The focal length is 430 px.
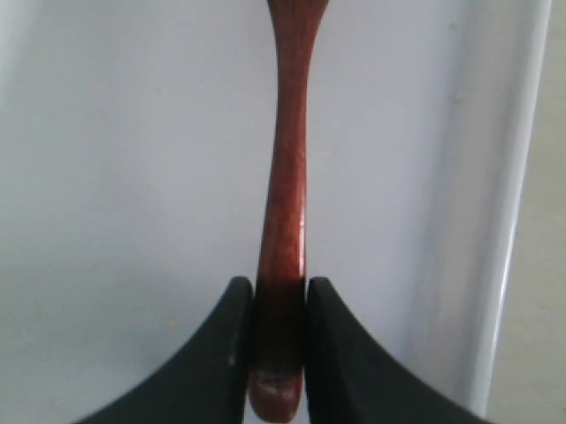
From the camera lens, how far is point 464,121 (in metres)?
0.16

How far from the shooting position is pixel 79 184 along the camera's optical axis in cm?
15.4

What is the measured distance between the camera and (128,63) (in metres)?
0.16

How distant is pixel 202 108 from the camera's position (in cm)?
16.0

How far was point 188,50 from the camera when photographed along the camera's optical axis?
163 mm

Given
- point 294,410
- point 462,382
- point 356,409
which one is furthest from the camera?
point 462,382

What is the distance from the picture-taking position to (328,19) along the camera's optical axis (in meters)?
0.17

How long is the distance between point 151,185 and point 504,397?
13.9 centimetres

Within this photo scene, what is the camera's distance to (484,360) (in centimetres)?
14.6

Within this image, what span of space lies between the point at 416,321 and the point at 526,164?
0.07m

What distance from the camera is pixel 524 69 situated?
0.528 ft

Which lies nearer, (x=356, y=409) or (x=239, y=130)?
(x=356, y=409)

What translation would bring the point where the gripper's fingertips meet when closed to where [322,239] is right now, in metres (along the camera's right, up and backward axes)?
(0.015, 0.016, -0.032)

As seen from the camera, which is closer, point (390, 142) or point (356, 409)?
point (356, 409)

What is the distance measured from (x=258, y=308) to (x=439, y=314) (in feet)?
0.25

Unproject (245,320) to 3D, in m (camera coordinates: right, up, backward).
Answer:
(-0.008, -0.027, -0.092)

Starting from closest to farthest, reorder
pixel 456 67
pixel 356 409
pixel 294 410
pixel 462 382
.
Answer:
pixel 356 409, pixel 294 410, pixel 462 382, pixel 456 67

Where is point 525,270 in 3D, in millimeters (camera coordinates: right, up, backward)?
(85, -27, -153)

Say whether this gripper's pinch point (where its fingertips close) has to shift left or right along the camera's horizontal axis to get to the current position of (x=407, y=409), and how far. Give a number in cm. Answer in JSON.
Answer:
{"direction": "right", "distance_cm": 1.9}

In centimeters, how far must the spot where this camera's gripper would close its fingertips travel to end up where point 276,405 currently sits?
2.6

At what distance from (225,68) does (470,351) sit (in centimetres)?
13.0

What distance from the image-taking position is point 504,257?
0.15m

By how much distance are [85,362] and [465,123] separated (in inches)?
6.13

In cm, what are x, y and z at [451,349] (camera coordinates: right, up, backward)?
(5.7, -5.2, -14.6)

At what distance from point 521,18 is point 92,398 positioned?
0.665 feet

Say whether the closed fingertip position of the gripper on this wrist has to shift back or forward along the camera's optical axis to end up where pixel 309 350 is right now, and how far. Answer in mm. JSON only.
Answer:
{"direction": "back", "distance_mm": 20}

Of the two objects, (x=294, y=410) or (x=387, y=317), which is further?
(x=387, y=317)
